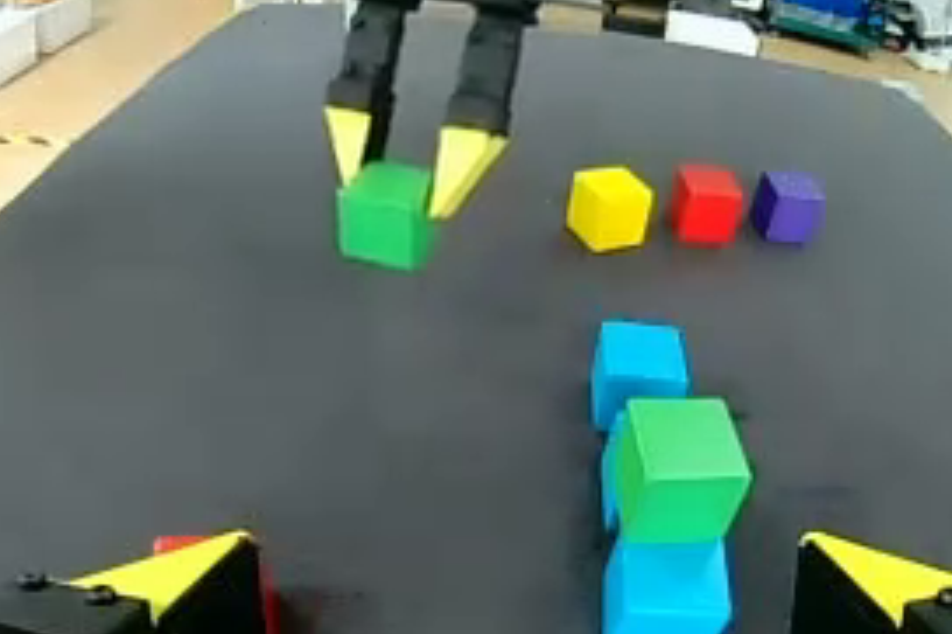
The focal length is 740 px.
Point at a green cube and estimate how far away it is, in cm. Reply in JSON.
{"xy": [684, 471], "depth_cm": 18.3}
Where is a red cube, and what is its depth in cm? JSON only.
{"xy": [708, 197], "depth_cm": 37.8}
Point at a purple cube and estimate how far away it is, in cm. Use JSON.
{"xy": [792, 204], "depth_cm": 39.2}
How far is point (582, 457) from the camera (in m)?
0.259
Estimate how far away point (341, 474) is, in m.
0.238
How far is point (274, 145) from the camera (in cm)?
42.1
